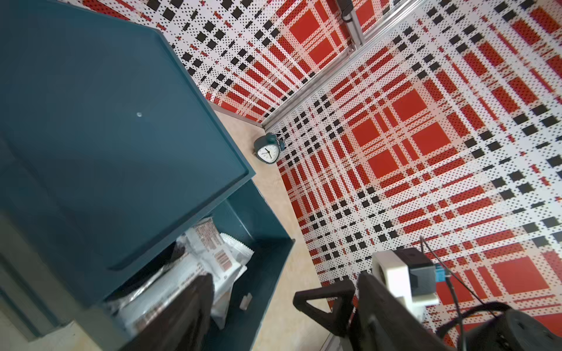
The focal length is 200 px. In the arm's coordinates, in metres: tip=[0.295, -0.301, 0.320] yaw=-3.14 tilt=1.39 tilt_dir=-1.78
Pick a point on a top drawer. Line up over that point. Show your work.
Top drawer: pixel (118, 140)
Spot straight below the gripper: (186, 318)
Offset right in the picture ≈ -0.095 m
Offset up in the picture ≈ 0.091 m
Picture right, in the arm's axes = (cos(yaw), sin(yaw)) = (cos(-3.14), sin(-3.14)) = (-1.000, -0.002)
Picture up, in the arm's axes = (-sin(yaw), cos(yaw)) = (0.002, -1.000)
Move = offset right × picture right + offset up × picture up = -0.095 × (-1.000, -0.002) + 0.091 × (0.002, -1.000) = (0.095, -0.091) m
Target = tip + move = (0.295, -0.301) + (0.095, -0.091) = (0.390, -0.392) m
Length of the move = √(0.095² + (-0.091)²) = 0.132 m
Already lined up (within 0.02 m)? 0.132 ≥ 0.02, so no
